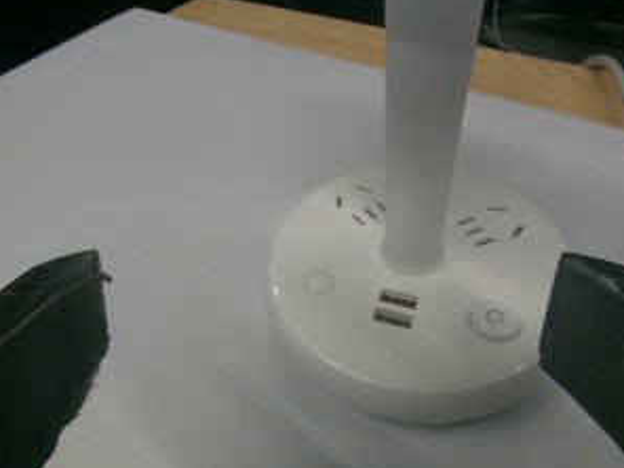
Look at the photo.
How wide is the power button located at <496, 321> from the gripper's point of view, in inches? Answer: 0.6
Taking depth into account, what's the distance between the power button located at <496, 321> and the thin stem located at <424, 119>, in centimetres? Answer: 7.4
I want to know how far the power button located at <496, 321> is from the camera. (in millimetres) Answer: 153
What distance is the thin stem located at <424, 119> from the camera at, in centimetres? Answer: 12.7
